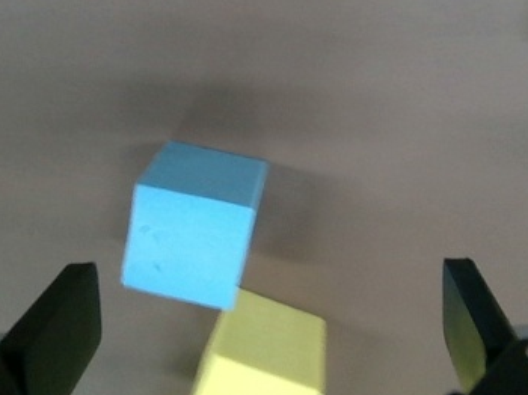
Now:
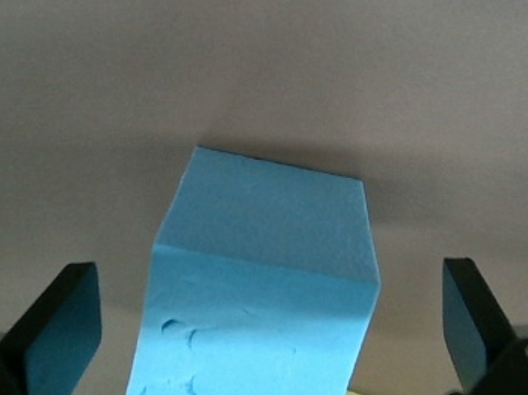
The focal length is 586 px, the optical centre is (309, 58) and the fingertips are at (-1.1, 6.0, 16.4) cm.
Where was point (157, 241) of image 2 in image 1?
[139, 183]
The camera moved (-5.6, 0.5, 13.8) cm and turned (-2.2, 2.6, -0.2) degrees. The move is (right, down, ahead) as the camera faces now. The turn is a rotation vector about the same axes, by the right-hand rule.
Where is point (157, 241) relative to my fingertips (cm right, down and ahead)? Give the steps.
Same point in image 1: (139, 183)
Lens distortion: small
With the camera's turn undone = (139, 183) rotated by (2.2, -2.6, 0.2) degrees = (111, 161)
Shift in y = 161 - 241 = -80 px
Pixels from centre = 161 - 58 = 103 px
Depth = (focal length × move down - pixels from centre × move ahead) / shift = (586 × 0.5 - 103 × 13.8) / (-80) = (293 - 1421.4) / (-80) = -1128.4 / (-80) = 14.1 cm
Right of the camera = (x - centre x) × depth / focal length = (157 - 309) × 14.1 / 586 = -3.7 cm
Down from the camera = (y - centre y) × depth / focal length = (241 - 58) × 14.1 / 586 = 4.4 cm
Offset = (right, down, depth) - fingertips = (-3.7, 4.4, 14.1) - (-1.1, 6.0, 16.4) = (-2.6, -1.6, -2.3) cm
Between the fingers? no
